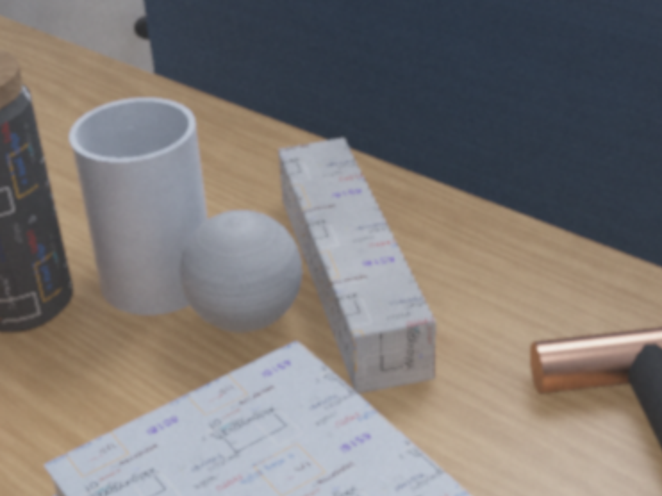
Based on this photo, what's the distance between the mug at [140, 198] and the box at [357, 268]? The distance is about 12.2 cm.
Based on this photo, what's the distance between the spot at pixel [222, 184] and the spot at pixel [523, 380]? The distance is about 26.4 cm.
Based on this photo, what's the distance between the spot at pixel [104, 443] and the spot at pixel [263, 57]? The distance is about 72.8 cm.
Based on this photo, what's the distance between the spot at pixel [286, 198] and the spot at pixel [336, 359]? The distance is about 14.4 cm.
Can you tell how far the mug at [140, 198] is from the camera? Approximately 62.7 cm.
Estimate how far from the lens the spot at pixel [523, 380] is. The camera is 61.3 cm from the spot at pixel [523, 380].
